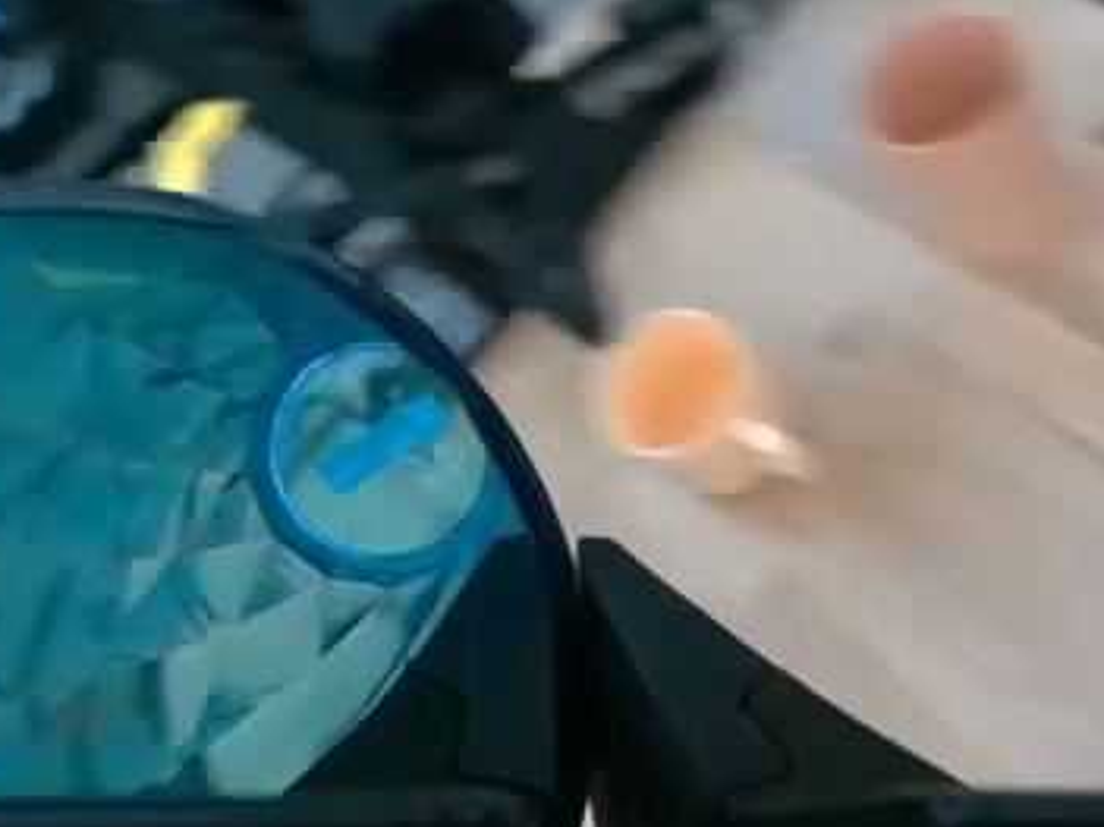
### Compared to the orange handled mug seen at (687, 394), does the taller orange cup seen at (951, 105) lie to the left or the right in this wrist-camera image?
right

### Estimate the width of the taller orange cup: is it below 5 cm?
nope

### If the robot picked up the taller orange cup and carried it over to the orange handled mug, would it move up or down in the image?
down

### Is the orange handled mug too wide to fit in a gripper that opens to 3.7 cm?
yep

